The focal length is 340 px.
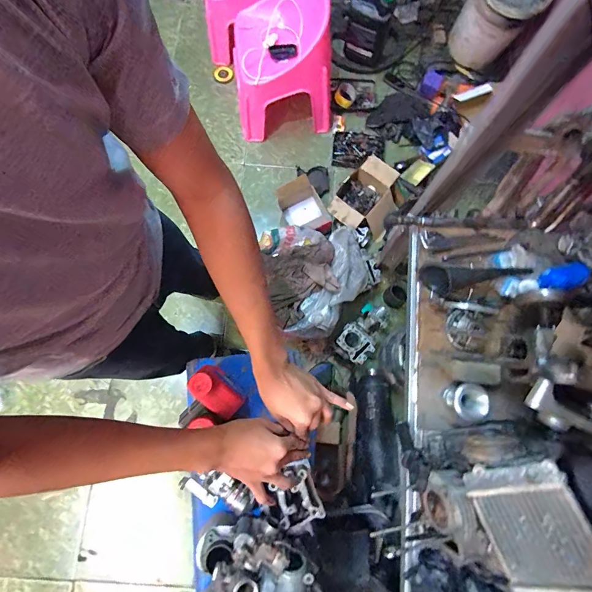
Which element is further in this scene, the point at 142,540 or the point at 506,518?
the point at 142,540

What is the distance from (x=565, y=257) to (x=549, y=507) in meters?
0.599

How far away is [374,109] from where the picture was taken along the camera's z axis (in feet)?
5.118

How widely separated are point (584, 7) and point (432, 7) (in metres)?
1.666

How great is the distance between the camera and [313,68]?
1.279 metres

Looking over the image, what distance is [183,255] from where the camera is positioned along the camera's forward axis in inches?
37.07

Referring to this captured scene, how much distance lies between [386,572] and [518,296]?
2.825 ft

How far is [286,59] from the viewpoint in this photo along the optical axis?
1302 mm

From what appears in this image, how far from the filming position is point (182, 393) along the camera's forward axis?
1.302 metres

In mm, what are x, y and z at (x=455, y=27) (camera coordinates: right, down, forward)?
(693, -1170, 1489)

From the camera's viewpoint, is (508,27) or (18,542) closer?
(18,542)

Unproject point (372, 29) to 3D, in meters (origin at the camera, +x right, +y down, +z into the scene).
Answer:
(0.306, -1.063, 1.362)

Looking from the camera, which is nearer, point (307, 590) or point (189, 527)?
point (307, 590)

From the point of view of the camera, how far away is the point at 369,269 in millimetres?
1286

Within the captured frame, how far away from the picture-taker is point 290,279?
3.893 feet

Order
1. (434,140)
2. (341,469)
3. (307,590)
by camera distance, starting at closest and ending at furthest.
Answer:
1. (307,590)
2. (341,469)
3. (434,140)

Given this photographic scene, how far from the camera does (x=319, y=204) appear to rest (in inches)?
53.57

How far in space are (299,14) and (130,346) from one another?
1.340m

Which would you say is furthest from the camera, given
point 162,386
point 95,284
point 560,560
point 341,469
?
point 162,386

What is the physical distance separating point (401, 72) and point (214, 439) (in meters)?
1.747

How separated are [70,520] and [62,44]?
1.442 meters

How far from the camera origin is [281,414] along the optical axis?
48.7cm

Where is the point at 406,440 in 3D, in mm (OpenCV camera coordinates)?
(244, 319, 753)
